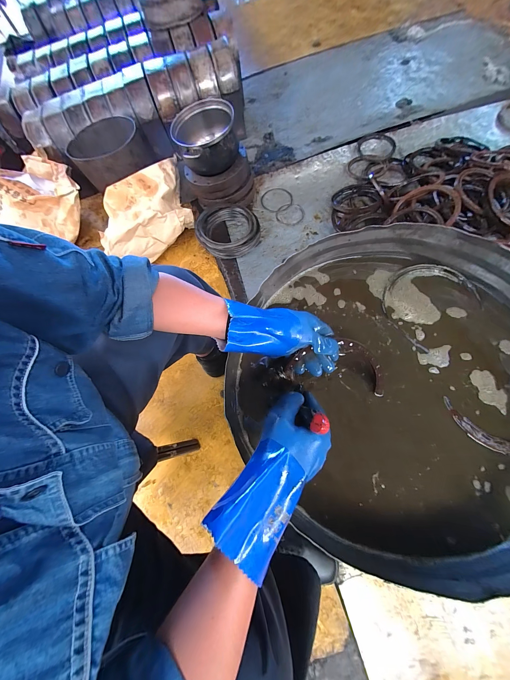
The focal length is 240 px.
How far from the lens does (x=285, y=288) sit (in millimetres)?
521

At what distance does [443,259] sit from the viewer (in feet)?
1.606

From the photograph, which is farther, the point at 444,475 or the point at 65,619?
the point at 444,475

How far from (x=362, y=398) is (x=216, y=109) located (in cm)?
101.6

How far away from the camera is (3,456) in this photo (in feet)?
0.551

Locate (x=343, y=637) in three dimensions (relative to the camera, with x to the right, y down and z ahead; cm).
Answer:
(19.4, 65.2, 52.5)

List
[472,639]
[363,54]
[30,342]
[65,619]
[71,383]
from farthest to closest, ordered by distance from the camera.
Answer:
[363,54]
[472,639]
[71,383]
[30,342]
[65,619]

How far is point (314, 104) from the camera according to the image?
1186mm

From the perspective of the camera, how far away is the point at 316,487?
399 mm

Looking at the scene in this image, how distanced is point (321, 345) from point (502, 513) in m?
0.368

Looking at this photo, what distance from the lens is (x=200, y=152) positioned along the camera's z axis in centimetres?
74.8

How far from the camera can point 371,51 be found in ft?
4.536

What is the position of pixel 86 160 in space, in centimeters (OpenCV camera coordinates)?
(-59.9, -63.6, 84.7)

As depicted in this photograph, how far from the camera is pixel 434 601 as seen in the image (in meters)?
0.552

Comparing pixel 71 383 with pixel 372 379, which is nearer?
pixel 71 383

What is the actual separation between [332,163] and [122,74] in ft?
3.109

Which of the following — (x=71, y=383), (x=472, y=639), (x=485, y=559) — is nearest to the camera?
(x=71, y=383)

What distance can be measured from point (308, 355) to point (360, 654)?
2.215 ft

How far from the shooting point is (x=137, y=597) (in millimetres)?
293

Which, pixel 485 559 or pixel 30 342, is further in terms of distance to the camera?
pixel 485 559

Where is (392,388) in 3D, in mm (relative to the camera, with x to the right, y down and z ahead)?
(251, 89, 437)

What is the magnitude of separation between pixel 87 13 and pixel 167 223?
192.0cm

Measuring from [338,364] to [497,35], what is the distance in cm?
242.7
